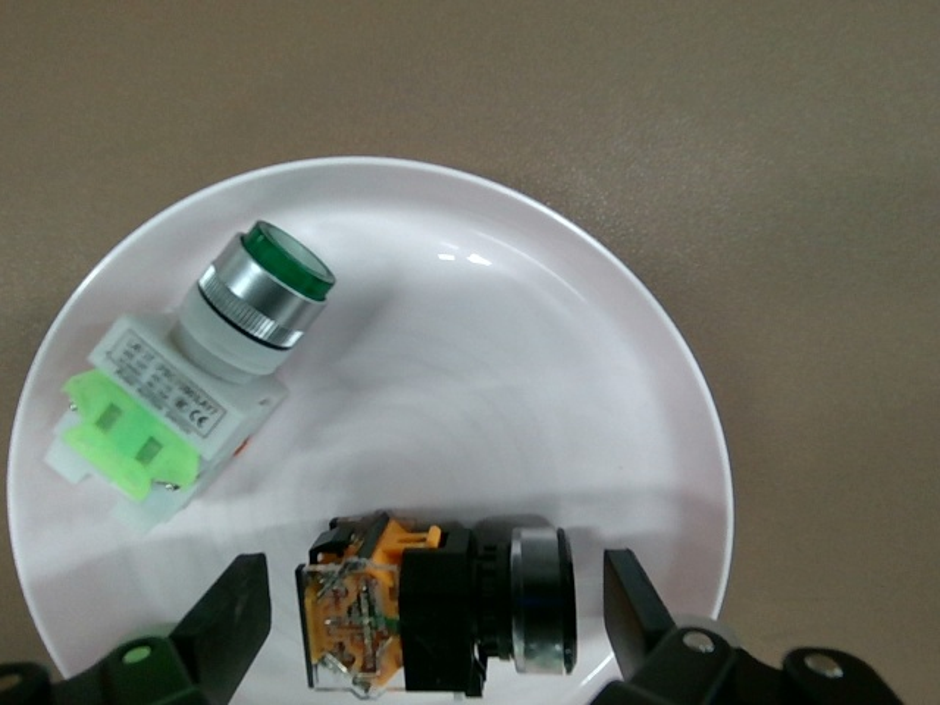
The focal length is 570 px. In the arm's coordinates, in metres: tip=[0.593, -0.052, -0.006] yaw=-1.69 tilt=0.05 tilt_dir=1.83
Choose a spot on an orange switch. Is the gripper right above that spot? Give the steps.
Orange switch: at (426, 601)
Spot straight below the gripper: (435, 561)
Error right in the image ≈ 0.000 m
Error up in the image ≈ 0.005 m (measured parallel to the ground, though from here the point appears below the landing spot)
Image right, in the arm's axes = (cos(yaw), sin(yaw)) = (cos(-1.69), sin(-1.69)) = (-0.119, -0.993)
Image up, in the arm's axes = (-sin(yaw), cos(yaw)) = (0.993, -0.119)
Move = error right * image right + error up * image up = 0.000 * (-0.119, -0.993) + 0.005 * (0.993, -0.119) = (0.005, -0.001) m
New position = tip + move = (0.593, -0.052) + (0.005, -0.001) = (0.598, -0.053) m
Distance to move = sqrt(0.005^2 + (-0.001)^2) = 0.005 m
Lined up (within 0.02 m)? 0.005 < 0.02, so yes
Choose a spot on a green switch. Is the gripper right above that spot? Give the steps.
Green switch: at (182, 382)
Spot straight below the gripper: (435, 561)
Error right in the image ≈ -0.053 m
Error up in the image ≈ 0.059 m
Image right, in the arm's axes = (cos(yaw), sin(yaw)) = (cos(-1.69), sin(-1.69)) = (-0.119, -0.993)
Image up, in the arm's axes = (-sin(yaw), cos(yaw)) = (0.993, -0.119)
Move = error right * image right + error up * image up = -0.053 * (-0.119, -0.993) + 0.059 * (0.993, -0.119) = (0.065, 0.046) m
New position = tip + move = (0.593, -0.052) + (0.065, 0.046) = (0.658, -0.006) m
Distance to move = sqrt(0.065^2 + 0.046^2) = 0.080 m
Lined up (within 0.02 m)? 0.080 >= 0.02, so no
